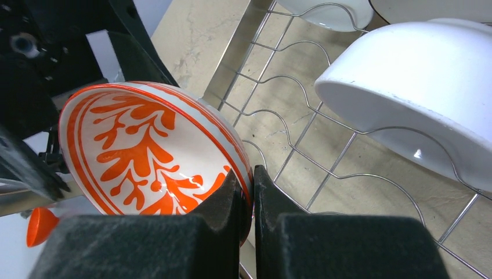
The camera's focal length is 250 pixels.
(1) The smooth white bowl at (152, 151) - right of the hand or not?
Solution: no
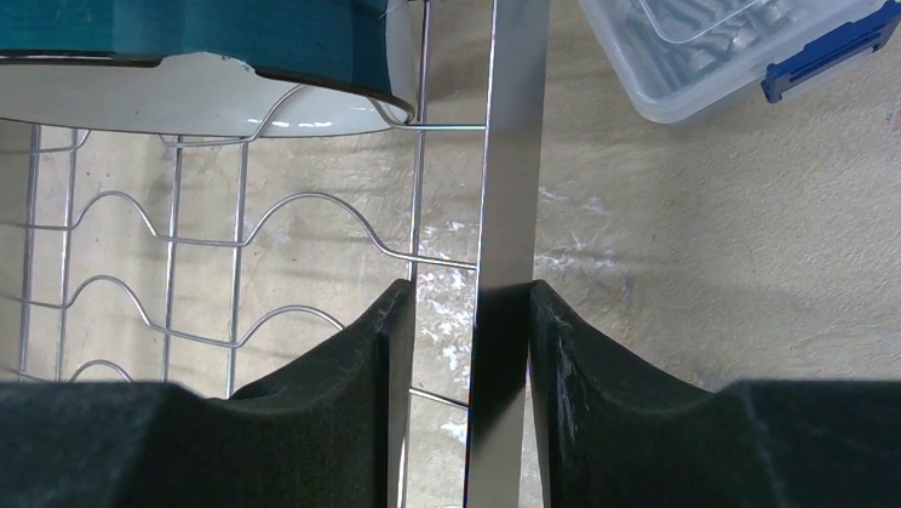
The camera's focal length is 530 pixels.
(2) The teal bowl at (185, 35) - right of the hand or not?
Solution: no
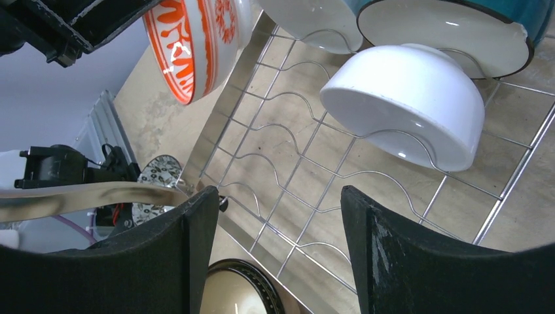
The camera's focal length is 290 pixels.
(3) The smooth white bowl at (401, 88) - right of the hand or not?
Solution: yes
